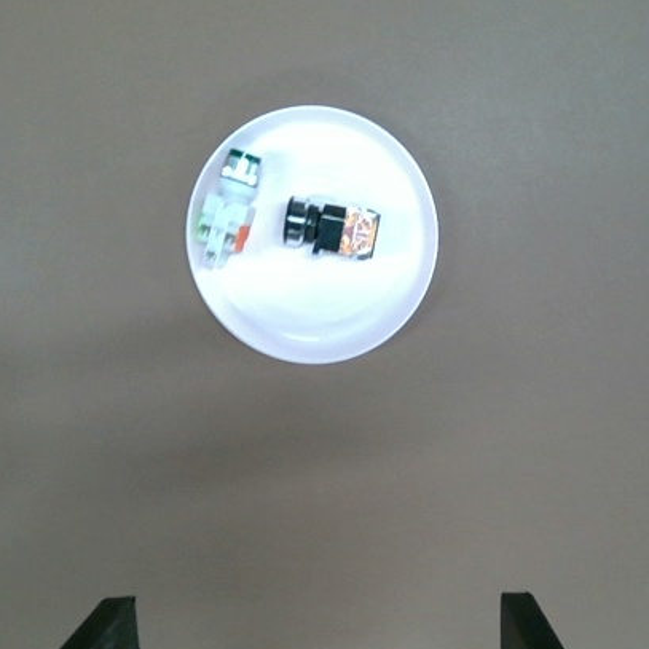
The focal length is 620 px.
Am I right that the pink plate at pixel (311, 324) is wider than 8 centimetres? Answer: Yes.
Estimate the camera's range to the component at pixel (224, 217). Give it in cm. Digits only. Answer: 43.2
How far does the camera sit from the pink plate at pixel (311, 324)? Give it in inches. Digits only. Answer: 19.1
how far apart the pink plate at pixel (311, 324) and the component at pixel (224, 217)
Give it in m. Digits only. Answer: 0.105
